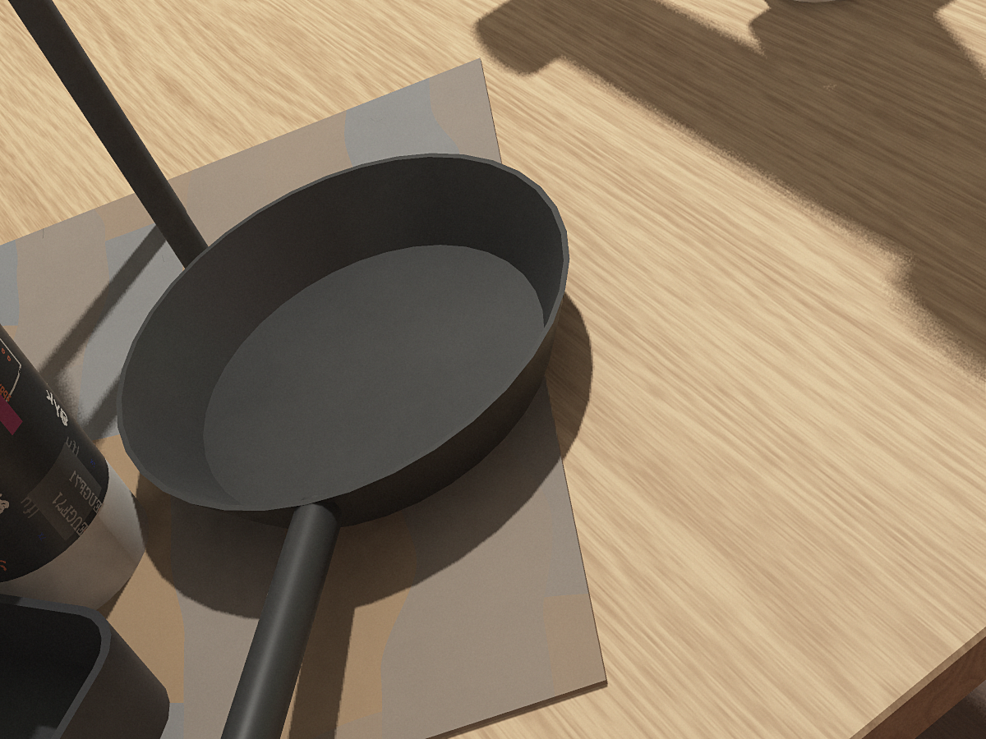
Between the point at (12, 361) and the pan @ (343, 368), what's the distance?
Straight line: 17.6 centimetres.
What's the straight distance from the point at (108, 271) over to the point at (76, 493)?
Best guess: 25.8 centimetres.
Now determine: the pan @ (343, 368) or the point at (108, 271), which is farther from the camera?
The point at (108, 271), by depth.
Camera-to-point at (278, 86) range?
Around 110.7 centimetres.
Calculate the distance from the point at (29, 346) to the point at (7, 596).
Just about 26.1 centimetres.
